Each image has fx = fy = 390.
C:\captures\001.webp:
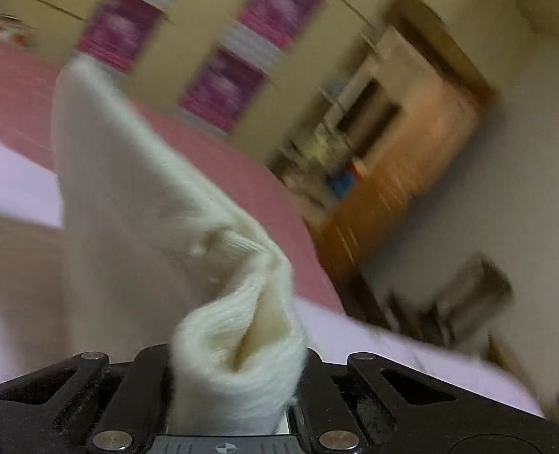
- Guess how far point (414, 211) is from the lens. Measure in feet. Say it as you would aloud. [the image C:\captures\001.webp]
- Ten feet
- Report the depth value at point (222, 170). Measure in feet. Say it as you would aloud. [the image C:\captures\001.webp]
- Five feet
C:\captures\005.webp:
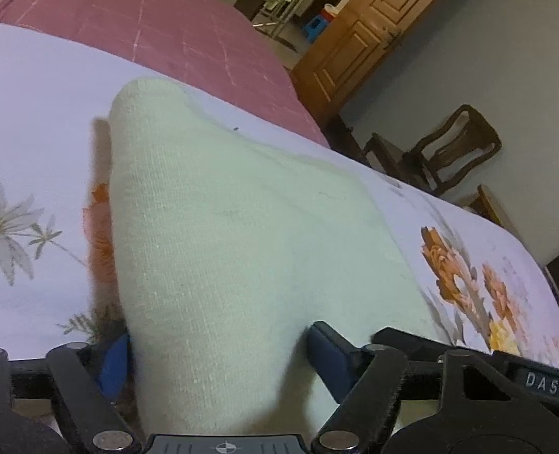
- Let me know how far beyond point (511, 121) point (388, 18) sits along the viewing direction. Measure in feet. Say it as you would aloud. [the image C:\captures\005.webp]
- Two feet
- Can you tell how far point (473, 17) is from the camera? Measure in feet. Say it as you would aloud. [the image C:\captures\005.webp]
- Eight feet
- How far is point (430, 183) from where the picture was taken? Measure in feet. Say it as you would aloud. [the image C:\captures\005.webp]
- Eight feet
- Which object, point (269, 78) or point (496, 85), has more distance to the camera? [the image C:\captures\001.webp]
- Point (496, 85)
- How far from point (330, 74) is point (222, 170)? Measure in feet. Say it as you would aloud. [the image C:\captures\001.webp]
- Four feet
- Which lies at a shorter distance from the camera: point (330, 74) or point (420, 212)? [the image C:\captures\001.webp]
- Point (330, 74)
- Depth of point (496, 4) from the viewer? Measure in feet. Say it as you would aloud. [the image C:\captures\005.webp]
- Seven feet
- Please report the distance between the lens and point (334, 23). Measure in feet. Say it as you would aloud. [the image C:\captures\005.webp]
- Ten feet
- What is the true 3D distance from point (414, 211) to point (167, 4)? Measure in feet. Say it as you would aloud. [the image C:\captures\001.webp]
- Eight feet
